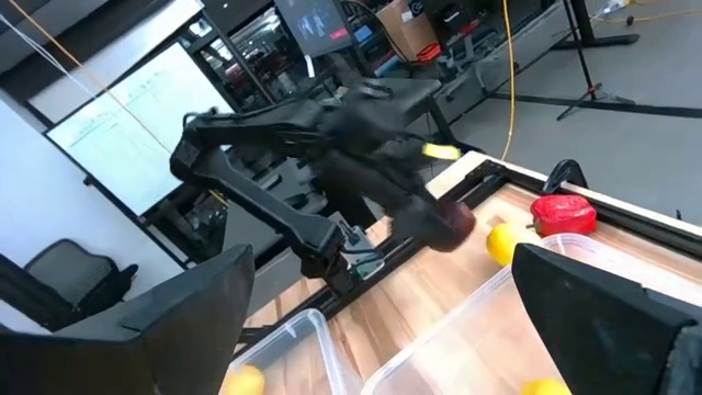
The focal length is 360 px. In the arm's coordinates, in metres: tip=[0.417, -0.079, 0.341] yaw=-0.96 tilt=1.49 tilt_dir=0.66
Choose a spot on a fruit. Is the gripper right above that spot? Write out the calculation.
Fruit: at (463, 221)
Where the gripper would land: below the picture
Offset right in the picture ≈ 0.022 m
Offset up in the picture ≈ 0.328 m
Picture right, in the arm's axes = (cos(yaw), sin(yaw)) = (cos(-0.96), sin(-0.96)) = (0.574, -0.819)
Picture up, in the arm's axes = (-sin(yaw), cos(yaw)) = (0.819, 0.574)
Move = offset right · picture right + offset up · picture up = 0.022 · (0.574, -0.819) + 0.328 · (0.819, 0.574) = (0.281, 0.170) m
Goal = tip + move = (0.417, -0.079) + (0.281, 0.170) = (0.698, 0.091) m
Length of the move = √(0.281² + 0.170²) = 0.328 m
Lined up (within 0.02 m)? 0.328 ≥ 0.02, so no
